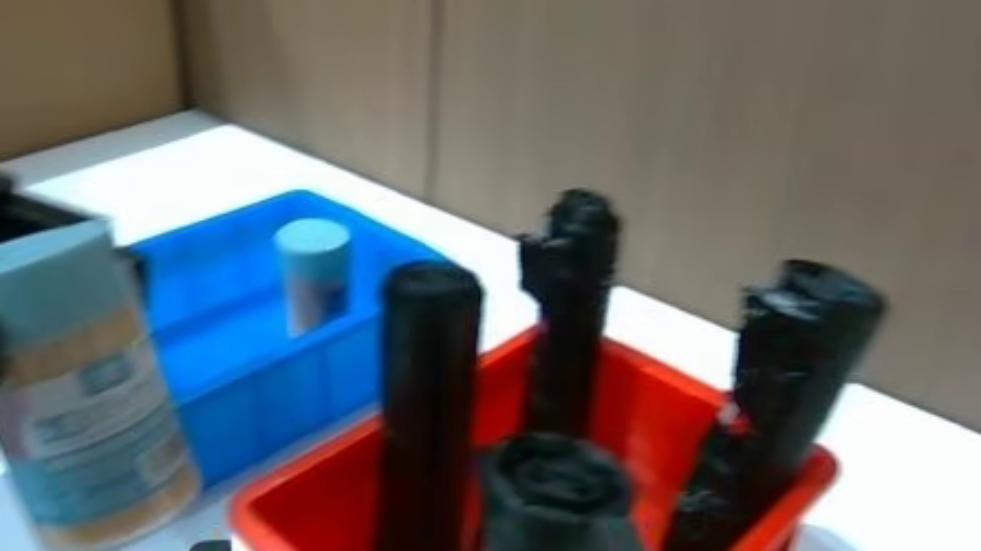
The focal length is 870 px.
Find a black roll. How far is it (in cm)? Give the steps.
Position in the image: (433, 298)
Endpoints: (383, 420), (471, 423)
Size in the image = sqrt((471 - 383)**2 + (423 - 420)**2) = 88 px
Physical size ~ 3.9 cm
Distance = focal length * physical size / size in the image = 870 * 3.9 / 88 = 38.6 cm
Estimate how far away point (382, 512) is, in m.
0.418
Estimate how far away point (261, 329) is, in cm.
62.4
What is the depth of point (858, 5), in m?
0.506
